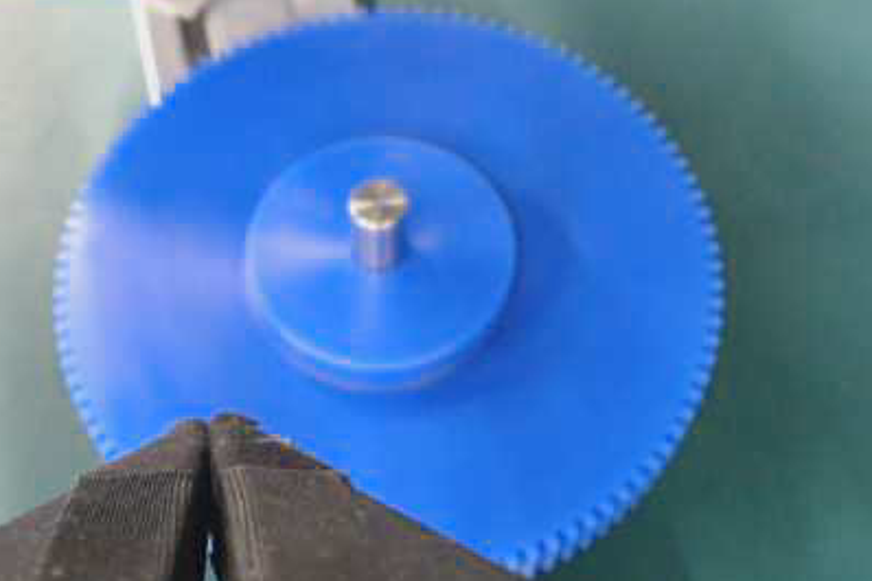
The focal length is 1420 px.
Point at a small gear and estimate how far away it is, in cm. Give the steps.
Position in the image: (496, 360)
Endpoints: (90, 183), (715, 355)
Span in the image = √((715 - 90)² + (355 - 183)²) = 648 px
Physical span ≈ 14.3 cm
Depth = focal length · physical span / span in the image = 1420 · 14.3 / 648 = 31.3 cm
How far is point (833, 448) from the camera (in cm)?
33.9
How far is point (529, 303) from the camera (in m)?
0.31
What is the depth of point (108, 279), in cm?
31.7
